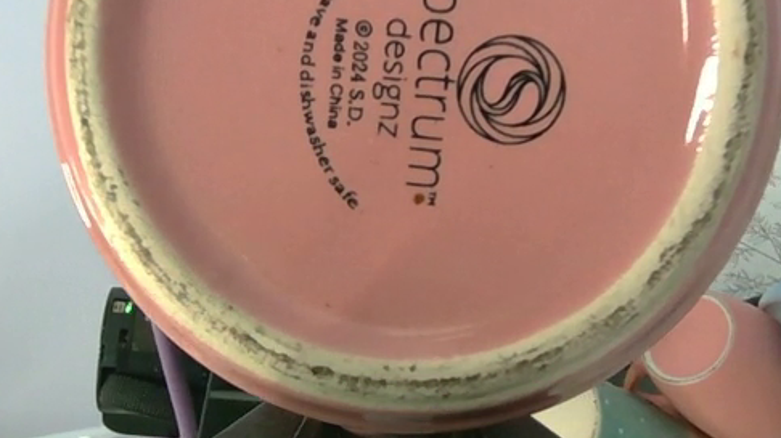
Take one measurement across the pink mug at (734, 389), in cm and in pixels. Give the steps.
Real size ≈ 7.3 cm
Edge pixels: (707, 432), (777, 323)
Size in pixels = sqrt((777 - 707)^2 + (432 - 323)^2) = 130 px
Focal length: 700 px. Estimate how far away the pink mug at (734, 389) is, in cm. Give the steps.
Depth = focal length * real size / size in pixels = 700 * 7.3 / 130 = 39.3 cm
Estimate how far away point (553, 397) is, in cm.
8.0
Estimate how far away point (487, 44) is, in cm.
7.3
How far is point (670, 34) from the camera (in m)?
0.07
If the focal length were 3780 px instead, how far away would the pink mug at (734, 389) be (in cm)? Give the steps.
Depth = focal length * real size / size in pixels = 3780 * 7.3 / 130 = 212.3 cm
